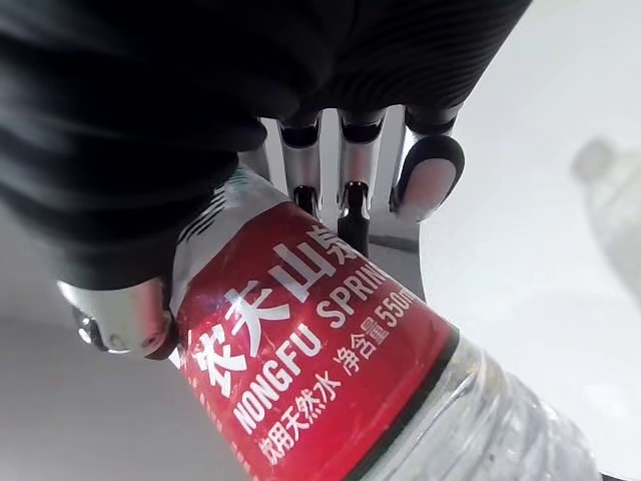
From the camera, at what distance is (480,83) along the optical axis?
404 mm

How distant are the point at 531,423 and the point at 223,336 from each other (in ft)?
0.270

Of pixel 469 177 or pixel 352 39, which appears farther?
pixel 469 177

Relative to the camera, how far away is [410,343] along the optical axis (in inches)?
3.12

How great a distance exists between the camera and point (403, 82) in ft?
0.257

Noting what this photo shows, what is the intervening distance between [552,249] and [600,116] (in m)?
0.106

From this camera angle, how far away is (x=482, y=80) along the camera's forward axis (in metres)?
0.399

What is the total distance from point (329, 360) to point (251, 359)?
2.0cm

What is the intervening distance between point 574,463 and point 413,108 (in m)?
0.104

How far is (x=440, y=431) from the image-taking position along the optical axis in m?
0.073

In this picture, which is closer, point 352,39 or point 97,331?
point 352,39

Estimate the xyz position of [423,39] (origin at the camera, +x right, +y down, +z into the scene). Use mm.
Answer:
(23, -44, 64)

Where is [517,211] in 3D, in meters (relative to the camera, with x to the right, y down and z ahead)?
(0.202, -0.039, 0.303)

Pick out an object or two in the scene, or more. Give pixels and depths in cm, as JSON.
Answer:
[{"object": "red label", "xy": [331, 371], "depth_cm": 7.6}]

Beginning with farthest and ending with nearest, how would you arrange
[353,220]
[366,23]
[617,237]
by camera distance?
[617,237]
[353,220]
[366,23]

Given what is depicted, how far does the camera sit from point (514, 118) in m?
0.328

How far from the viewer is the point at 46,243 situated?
61 mm

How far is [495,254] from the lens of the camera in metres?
0.323
